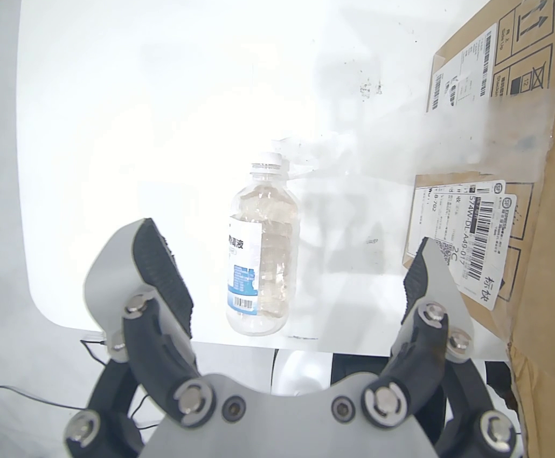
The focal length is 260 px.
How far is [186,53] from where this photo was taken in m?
0.275

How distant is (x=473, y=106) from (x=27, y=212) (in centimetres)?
49.3

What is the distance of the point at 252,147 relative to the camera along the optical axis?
288 mm

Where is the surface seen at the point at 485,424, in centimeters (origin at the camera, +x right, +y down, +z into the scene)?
(5.3, 5.0, 5.8)

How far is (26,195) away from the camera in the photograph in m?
0.317

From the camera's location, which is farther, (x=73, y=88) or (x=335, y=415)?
(x=73, y=88)

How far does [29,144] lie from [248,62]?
11.05 inches

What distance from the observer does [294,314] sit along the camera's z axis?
317mm

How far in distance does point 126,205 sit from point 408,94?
1.131ft

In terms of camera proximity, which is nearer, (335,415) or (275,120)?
(335,415)

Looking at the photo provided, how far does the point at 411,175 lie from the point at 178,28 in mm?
303

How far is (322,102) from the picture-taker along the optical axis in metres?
0.274

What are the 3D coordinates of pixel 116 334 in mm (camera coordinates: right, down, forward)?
(-49, 32, 79)

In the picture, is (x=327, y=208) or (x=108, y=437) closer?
(x=108, y=437)

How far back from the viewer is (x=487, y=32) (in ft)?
0.548

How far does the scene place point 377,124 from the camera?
10.79 inches

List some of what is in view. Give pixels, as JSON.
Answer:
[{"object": "clear plastic bottle", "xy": [257, 243]}]

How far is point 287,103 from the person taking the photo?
0.909 feet
